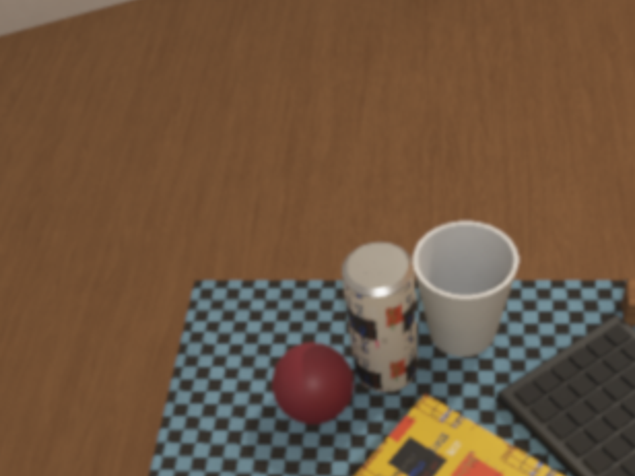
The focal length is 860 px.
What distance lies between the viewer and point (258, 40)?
8.403 feet

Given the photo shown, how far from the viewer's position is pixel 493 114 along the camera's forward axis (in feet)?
7.268

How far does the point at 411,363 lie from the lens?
27.37 inches

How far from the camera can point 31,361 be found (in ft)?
6.011
